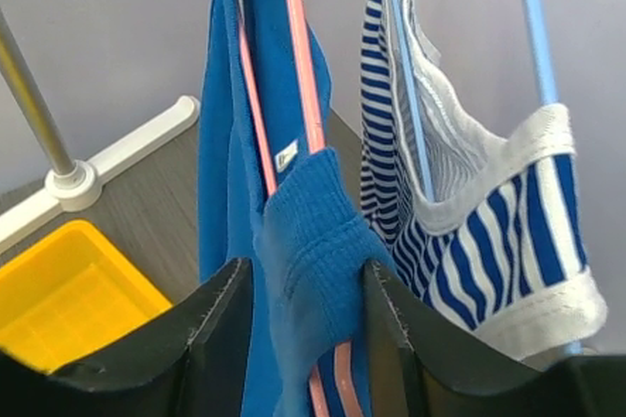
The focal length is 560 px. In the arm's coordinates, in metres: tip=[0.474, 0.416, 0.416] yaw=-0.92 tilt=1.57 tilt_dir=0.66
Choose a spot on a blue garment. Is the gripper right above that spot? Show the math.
Blue garment: at (307, 241)
Going straight down, the gripper lands at: (304, 272)
Gap right in the picture ≈ 0.001 m
Gap up in the picture ≈ 0.003 m
Picture right, in the arm's axes = (cos(yaw), sin(yaw)) = (cos(-0.92), sin(-0.92)) = (0.606, -0.796)
Picture up, in the arm's axes = (-sin(yaw), cos(yaw)) = (0.796, 0.606)
Move = gap right × picture right + gap up × picture up = 0.001 × (0.606, -0.796) + 0.003 × (0.796, 0.606) = (0.003, 0.001) m
Goal = tip + move = (0.474, 0.416) + (0.003, 0.001) = (0.477, 0.417) m
Distance to move = √(0.003² + 0.001²) = 0.003 m
Lined up (within 0.02 m)? 0.003 < 0.02, so yes
